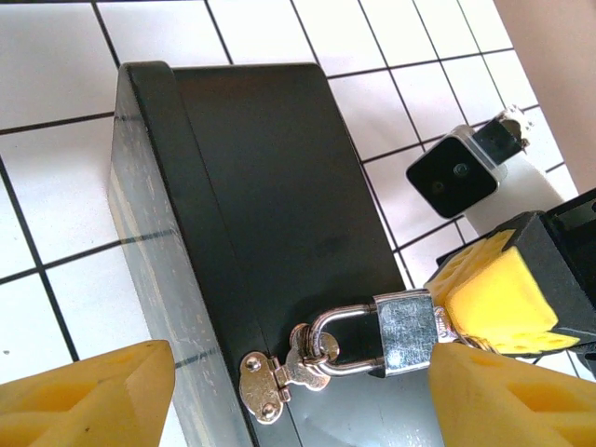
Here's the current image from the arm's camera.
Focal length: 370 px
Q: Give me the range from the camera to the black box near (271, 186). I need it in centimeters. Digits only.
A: 13.9
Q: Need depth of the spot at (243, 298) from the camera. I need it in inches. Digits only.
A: 4.9
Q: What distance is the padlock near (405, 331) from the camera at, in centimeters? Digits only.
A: 13.6
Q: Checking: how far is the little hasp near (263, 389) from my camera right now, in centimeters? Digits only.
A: 11.8
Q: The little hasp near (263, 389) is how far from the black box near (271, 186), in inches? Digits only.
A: 2.8
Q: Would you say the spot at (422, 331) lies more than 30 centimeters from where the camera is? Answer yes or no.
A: no
